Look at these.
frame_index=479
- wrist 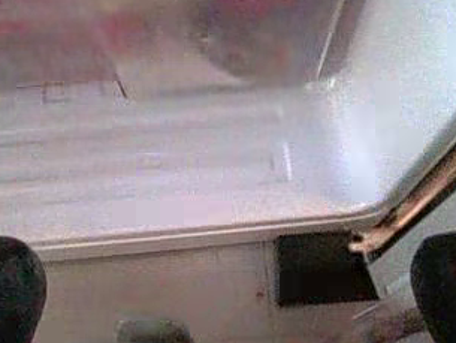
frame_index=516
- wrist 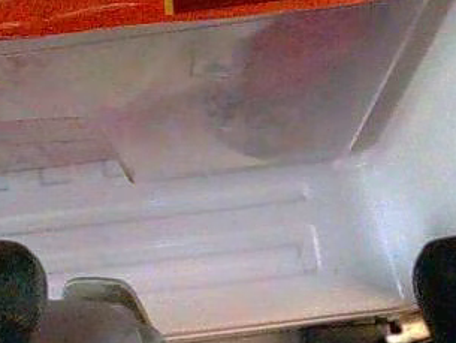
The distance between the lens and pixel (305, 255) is 47.3 centimetres.
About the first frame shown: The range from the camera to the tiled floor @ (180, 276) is 59.9 centimetres.
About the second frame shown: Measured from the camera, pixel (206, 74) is 33.9 centimetres away.
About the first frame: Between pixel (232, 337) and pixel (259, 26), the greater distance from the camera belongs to pixel (232, 337).
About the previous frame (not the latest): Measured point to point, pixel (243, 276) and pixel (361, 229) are 12.6 centimetres apart.
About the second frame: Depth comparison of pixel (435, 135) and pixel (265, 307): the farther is pixel (265, 307).
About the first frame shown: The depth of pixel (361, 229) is 55.9 centimetres.
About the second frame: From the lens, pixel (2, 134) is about 39.1 centimetres away.
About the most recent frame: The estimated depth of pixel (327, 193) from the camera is 48.5 centimetres.
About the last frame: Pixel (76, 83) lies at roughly 32.6 centimetres from the camera.
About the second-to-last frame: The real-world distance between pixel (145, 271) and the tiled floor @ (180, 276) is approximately 3.5 centimetres.
